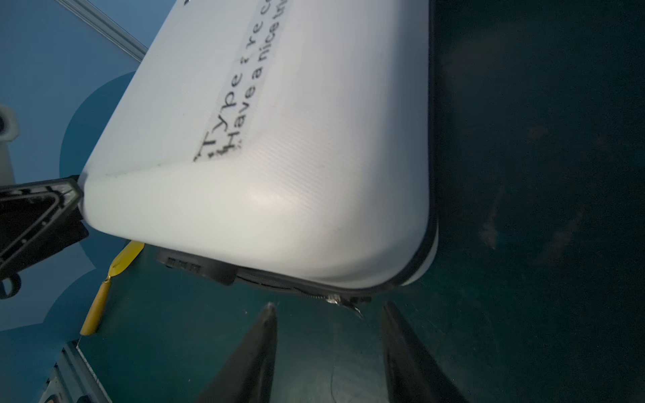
So which is further, the spot at pixel column 62, row 299 or the spot at pixel column 493, row 131?
A: the spot at pixel column 62, row 299
B: the spot at pixel column 493, row 131
A
For the log: distance between the spot at pixel column 289, row 46 and the spot at pixel column 58, row 272?
A: 254 cm
B: 82 cm
C: 144 cm
B
Which one is deeper in the image, the spot at pixel column 260, row 372 or the spot at pixel column 289, row 46?
A: the spot at pixel column 289, row 46
B: the spot at pixel column 260, row 372
A
Tell me by how much the spot at pixel column 58, row 272 is farther from the camera than the spot at pixel column 297, row 198.
A: 48 cm
B: 95 cm
A
How much distance separates the camera from the spot at pixel column 279, row 119?
A: 4 cm
B: 9 cm
B
